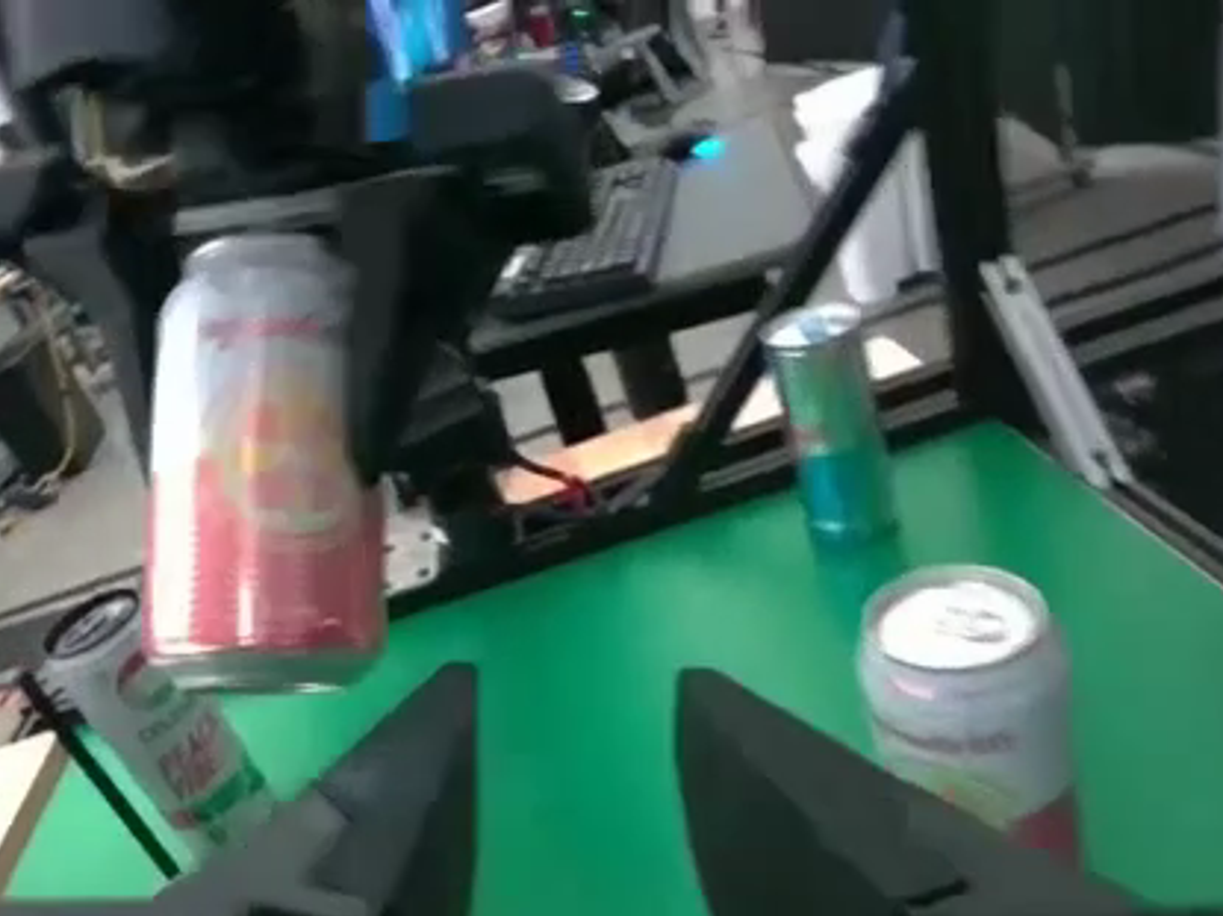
Input: If the left half of the photo were blacked out, could you still see the silver-topped can at <965, 667>?
Output: Yes.
Input: To widen the gap between the silver-topped can at <965, 667> and the red can at <263, 569> by moving only the silver-topped can at <965, 667>, should it be shoved right or left in the image?
Output: Right.
